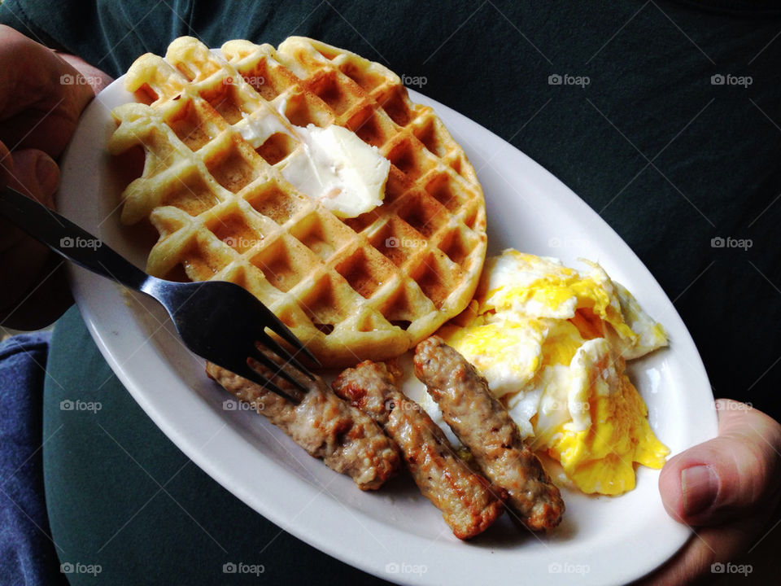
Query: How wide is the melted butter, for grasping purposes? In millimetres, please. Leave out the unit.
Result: 29
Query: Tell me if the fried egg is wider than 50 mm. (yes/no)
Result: Yes.
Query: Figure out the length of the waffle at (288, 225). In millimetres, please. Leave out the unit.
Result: 159
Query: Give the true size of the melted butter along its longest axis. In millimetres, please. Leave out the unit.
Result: 63
